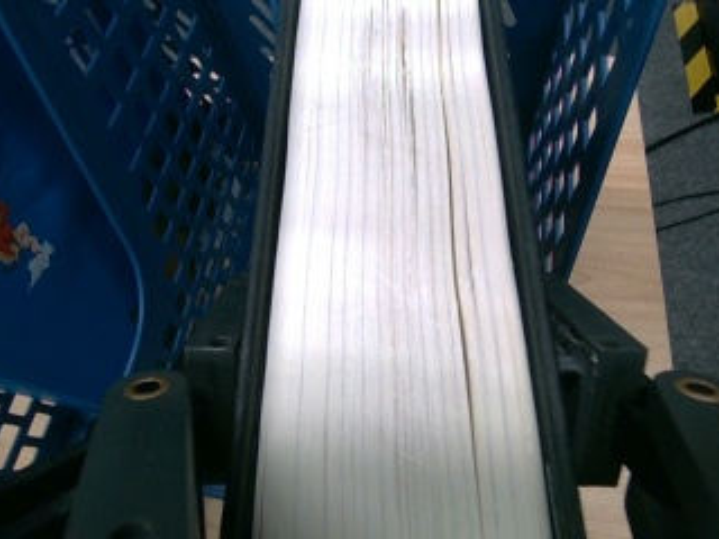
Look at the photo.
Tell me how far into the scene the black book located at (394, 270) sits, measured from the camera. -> 7.9cm
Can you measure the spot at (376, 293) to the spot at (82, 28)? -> 15.1cm
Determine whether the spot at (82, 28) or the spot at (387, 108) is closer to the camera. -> the spot at (387, 108)
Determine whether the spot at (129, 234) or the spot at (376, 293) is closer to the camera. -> the spot at (376, 293)
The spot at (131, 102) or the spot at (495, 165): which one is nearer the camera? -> the spot at (495, 165)
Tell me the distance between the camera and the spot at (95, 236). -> 21.5cm
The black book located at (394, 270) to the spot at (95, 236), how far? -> 18.4cm
